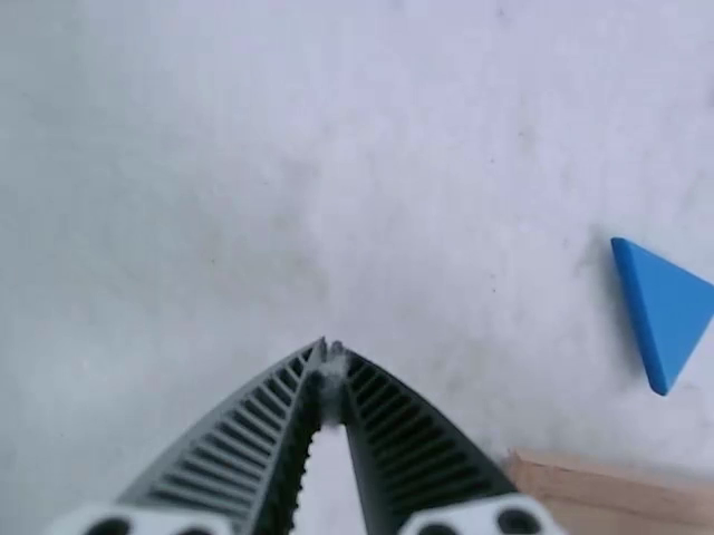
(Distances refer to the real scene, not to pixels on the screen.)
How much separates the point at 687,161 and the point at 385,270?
94 millimetres

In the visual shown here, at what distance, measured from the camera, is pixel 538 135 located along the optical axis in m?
0.146

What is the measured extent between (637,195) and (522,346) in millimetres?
55

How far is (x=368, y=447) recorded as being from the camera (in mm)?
97

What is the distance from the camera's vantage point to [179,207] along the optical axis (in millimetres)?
145

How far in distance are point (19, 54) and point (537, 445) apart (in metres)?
0.188

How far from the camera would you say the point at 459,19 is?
0.142 m

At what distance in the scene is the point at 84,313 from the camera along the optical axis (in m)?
0.147

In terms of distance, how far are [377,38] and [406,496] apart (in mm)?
117

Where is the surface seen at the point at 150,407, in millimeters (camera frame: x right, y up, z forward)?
(-61, -41, 150)

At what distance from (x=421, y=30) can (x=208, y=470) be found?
12.3 cm

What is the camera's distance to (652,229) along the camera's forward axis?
0.149 meters

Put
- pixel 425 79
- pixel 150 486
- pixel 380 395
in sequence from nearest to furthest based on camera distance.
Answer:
pixel 150 486 < pixel 380 395 < pixel 425 79

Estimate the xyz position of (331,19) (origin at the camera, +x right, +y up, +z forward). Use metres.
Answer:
(-0.007, 0.069, 0.141)

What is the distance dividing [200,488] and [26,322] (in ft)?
0.316

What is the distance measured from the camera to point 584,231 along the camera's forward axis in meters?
0.149

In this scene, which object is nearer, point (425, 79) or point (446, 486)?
point (446, 486)

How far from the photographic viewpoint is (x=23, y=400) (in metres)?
0.149

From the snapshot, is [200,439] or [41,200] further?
[41,200]

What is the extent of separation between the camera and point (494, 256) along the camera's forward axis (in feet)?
0.488

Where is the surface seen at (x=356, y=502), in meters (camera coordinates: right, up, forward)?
(0.000, -0.072, 0.155)

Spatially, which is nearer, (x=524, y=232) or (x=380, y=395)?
(x=380, y=395)

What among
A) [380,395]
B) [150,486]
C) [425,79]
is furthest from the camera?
[425,79]
